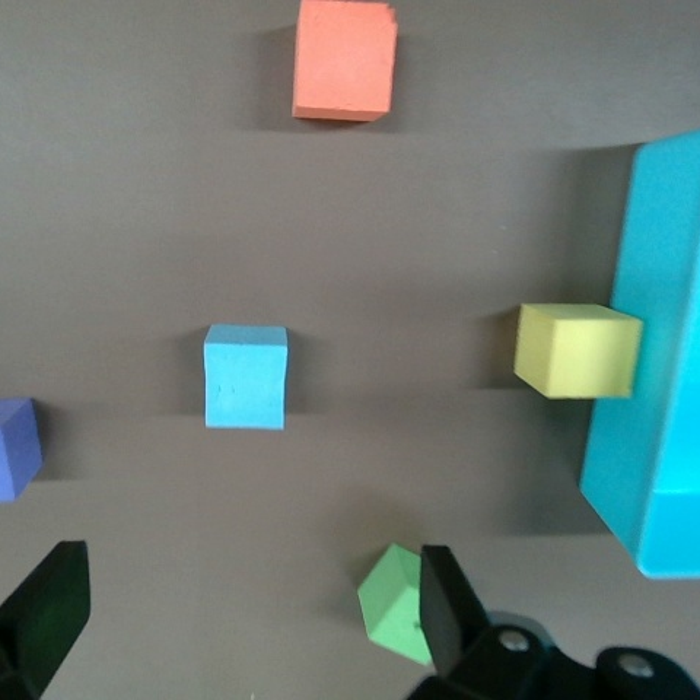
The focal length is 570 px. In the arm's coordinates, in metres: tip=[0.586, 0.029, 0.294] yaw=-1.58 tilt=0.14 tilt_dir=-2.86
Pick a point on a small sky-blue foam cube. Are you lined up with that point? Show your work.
Small sky-blue foam cube: pixel (245, 356)
Spot straight below the gripper: (263, 353)
Error right in the picture ≈ -0.013 m
Error up in the picture ≈ -0.002 m
Picture right, in the arm's axes = (cos(yaw), sin(yaw)) = (cos(-1.58), sin(-1.58)) = (-0.009, -1.000)
Picture up, in the arm's axes = (-sin(yaw), cos(yaw)) = (1.000, -0.009)
Move = error right * picture right + error up * picture up = -0.013 * (-0.009, -1.000) + (-0.002) * (1.000, -0.009) = (-0.002, 0.013) m
Target = tip + move = (0.586, 0.029) + (-0.002, 0.013) = (0.584, 0.042) m
Distance to move = sqrt((-0.002)^2 + 0.013^2) = 0.013 m
Lined up (within 0.02 m)? 0.013 < 0.02, so yes
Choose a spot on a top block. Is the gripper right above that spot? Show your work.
Top block: pixel (346, 40)
Spot straight below the gripper: (263, 353)
Error right in the picture ≈ 0.055 m
Error up in the picture ≈ 0.200 m
Picture right, in the arm's axes = (cos(yaw), sin(yaw)) = (cos(-1.58), sin(-1.58)) = (-0.009, -1.000)
Picture up, in the arm's axes = (-sin(yaw), cos(yaw)) = (1.000, -0.009)
Move = error right * picture right + error up * picture up = 0.055 * (-0.009, -1.000) + 0.200 * (1.000, -0.009) = (0.200, -0.057) m
Target = tip + move = (0.586, 0.029) + (0.200, -0.057) = (0.786, -0.028) m
Distance to move = sqrt(0.200^2 + (-0.057)^2) = 0.208 m
Lined up (within 0.02 m)? 0.208 >= 0.02, so no
